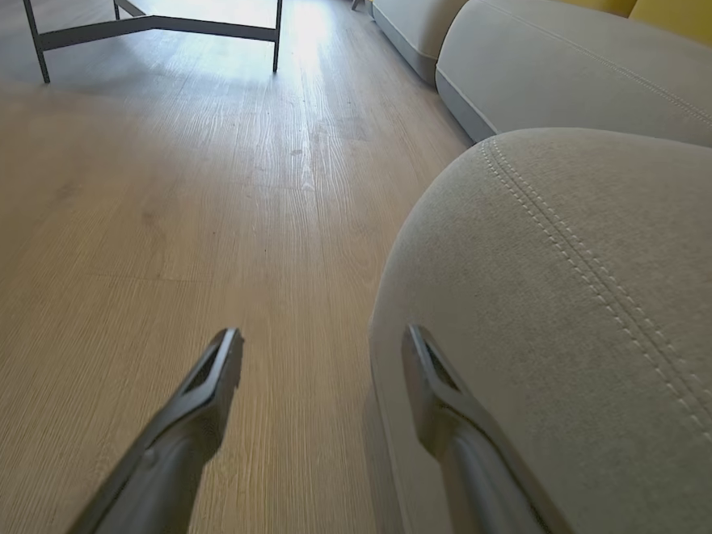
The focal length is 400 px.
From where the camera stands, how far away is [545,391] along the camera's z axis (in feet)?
0.574

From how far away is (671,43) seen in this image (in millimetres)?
727

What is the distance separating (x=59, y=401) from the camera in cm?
40.5

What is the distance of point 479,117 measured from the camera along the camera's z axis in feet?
3.477

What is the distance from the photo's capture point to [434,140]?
1.136 metres

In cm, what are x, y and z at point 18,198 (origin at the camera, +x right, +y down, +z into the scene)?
(-58.7, -12.0, 63.6)

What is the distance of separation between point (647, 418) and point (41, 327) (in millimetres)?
594

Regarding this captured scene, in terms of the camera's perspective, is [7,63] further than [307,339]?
Yes

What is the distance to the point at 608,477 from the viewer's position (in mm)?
144

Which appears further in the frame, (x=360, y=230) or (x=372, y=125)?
(x=372, y=125)

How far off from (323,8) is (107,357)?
2.479 m

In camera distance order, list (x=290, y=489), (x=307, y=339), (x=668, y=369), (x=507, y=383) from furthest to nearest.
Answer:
(x=307, y=339) → (x=290, y=489) → (x=507, y=383) → (x=668, y=369)

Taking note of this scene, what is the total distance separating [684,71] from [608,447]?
68.8 cm

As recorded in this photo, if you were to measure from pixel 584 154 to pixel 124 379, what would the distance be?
48.7 cm

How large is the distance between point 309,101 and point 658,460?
1.224m

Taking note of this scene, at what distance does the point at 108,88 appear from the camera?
1.025 m

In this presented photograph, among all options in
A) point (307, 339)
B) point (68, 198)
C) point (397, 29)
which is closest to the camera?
point (307, 339)

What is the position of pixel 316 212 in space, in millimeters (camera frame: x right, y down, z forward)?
(-78, -105, 768)

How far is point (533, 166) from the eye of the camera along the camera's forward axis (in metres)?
0.244

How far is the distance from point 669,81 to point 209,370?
0.739 metres

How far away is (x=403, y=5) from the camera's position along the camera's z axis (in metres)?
1.678

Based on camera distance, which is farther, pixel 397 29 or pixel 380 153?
pixel 397 29

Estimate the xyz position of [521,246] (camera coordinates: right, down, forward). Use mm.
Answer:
(84, -10, 214)
